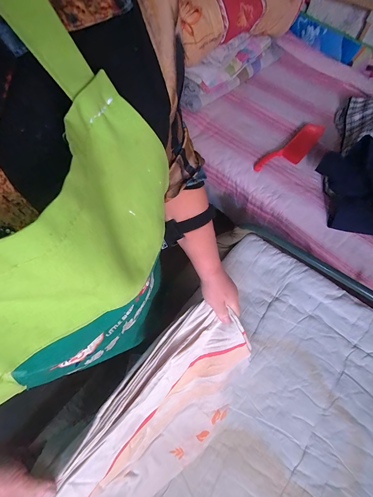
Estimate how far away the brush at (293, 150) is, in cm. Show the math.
Opposite edges: (257, 171), (320, 124)
True size parallel to the image plane ≈ 31.4 cm
Size in the image = √((320 − 257)² + (171 − 124)²) = 79 px
Focal length ≈ 240 px
Distance = focal length × true size ÷ size in the image = 240 × 31.4 ÷ 79 = 95.4 cm
